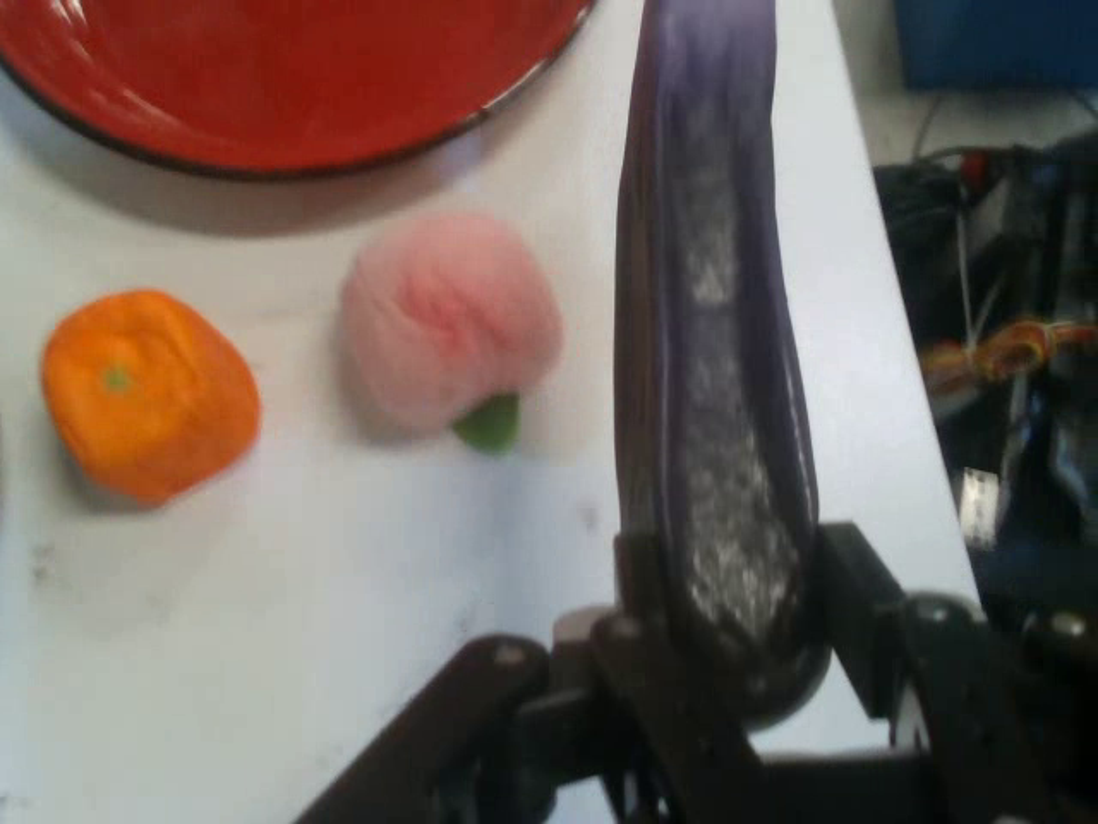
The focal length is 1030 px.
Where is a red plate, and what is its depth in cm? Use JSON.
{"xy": [259, 88], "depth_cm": 38.4}
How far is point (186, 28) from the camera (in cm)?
38.9
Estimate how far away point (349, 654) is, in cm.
33.7
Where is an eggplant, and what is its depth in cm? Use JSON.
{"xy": [704, 380], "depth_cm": 18.4}
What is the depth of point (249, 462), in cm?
35.2
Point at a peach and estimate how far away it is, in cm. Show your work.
Position in the image: (450, 335)
Edge pixels: (347, 360), (542, 269)
Span in the image = √((542 - 347)² + (360 - 269)²) = 215 px
Real span ≈ 6.7 cm
Distance = focal length · real span / span in the image = 1030 · 6.7 / 215 = 32.1 cm
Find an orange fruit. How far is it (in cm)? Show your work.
Position in the image: (148, 392)
Edge pixels: (97, 301), (200, 484)
Span in the image = √((200 - 97)² + (484 - 301)²) = 210 px
Real span ≈ 6.4 cm
Distance = focal length · real span / span in the image = 1030 · 6.4 / 210 = 31.4 cm
